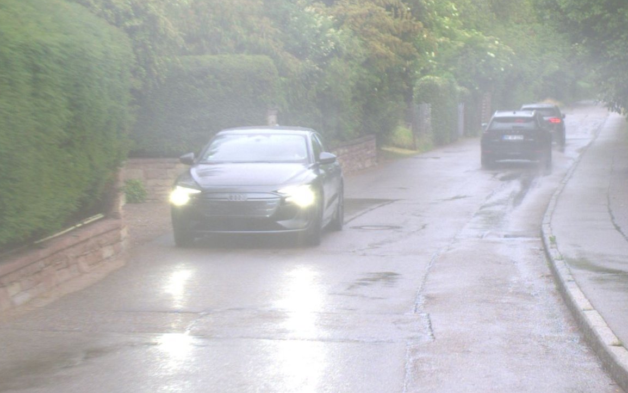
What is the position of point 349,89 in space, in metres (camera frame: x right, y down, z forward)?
(0.74, -2.24, 39.14)

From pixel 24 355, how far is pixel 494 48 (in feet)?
221

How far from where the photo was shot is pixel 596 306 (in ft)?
50.2

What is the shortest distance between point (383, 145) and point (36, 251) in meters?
29.2

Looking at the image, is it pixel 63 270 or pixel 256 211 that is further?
pixel 256 211

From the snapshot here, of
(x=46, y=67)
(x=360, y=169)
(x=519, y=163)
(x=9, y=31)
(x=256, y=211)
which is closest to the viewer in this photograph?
(x=9, y=31)

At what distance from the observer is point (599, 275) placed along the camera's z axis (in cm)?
1819

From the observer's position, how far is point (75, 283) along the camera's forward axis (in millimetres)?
17938

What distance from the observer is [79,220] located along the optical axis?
17.3 metres

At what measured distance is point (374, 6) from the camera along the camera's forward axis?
43.2 meters

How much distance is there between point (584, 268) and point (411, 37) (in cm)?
2611

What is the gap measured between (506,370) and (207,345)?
229cm

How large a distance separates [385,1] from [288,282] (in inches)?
1003

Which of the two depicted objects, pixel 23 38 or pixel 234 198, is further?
pixel 234 198

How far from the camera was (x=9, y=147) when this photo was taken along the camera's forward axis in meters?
14.5

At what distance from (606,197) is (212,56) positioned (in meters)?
7.46

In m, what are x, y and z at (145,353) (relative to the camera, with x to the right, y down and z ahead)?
(-1.16, 1.08, 12.87)

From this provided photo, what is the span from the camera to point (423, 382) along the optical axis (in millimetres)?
11962

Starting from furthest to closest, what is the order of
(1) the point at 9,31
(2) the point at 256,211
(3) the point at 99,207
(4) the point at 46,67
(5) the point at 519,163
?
1. (5) the point at 519,163
2. (2) the point at 256,211
3. (3) the point at 99,207
4. (4) the point at 46,67
5. (1) the point at 9,31

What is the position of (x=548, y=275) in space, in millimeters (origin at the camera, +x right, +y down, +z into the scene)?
(2458, 822, 19544)

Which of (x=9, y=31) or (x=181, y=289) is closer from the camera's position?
(x=9, y=31)

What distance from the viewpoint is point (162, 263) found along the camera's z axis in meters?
20.6

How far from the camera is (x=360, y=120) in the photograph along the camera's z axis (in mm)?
41763
